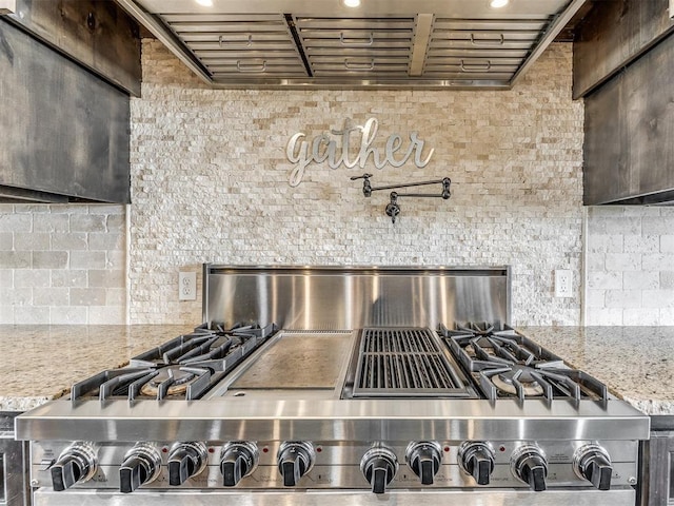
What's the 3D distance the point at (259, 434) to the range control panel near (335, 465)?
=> 16 centimetres
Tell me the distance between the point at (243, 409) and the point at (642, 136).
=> 130 centimetres
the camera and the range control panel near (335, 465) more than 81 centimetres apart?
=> yes
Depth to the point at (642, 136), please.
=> 151 centimetres
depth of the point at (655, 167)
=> 146 centimetres
